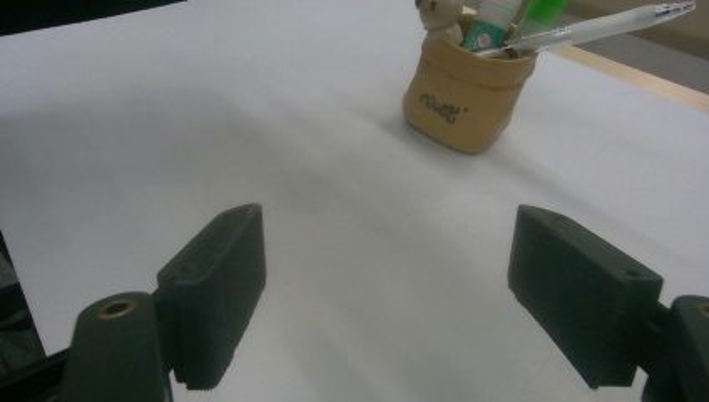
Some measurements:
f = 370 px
Query: After spinning the image a half circle, would the green marker at (537, 19) lie right or left of centre?
Result: Left
Query: If you read the photo like a line of Hebrew text, does the tan holder pot at (464, 91) come before or after the middle?
Result: Before
Query: Tapping the green marker at (537, 19) on its right edge sends it which way, away from the centre or toward the centre of the image?
Result: Toward the centre
